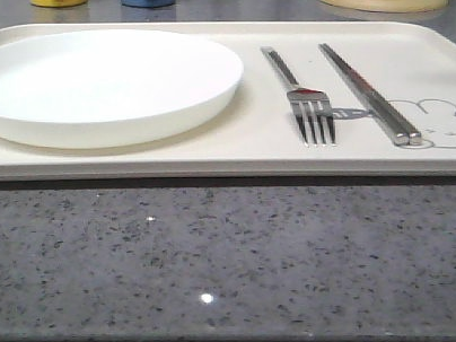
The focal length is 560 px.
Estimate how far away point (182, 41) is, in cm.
43.2
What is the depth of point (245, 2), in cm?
78.1
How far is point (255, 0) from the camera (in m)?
0.777
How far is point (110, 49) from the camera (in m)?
0.443
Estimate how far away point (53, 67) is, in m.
0.422
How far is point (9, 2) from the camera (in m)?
0.781
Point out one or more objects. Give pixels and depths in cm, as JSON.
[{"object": "white round plate", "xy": [2, 87], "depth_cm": 38.4}]
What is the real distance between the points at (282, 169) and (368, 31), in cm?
28.7
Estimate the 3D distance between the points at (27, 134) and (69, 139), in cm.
2.2
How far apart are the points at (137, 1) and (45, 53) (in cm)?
23.1
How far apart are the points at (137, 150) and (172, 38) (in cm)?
16.3
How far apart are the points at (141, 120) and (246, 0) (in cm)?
53.3
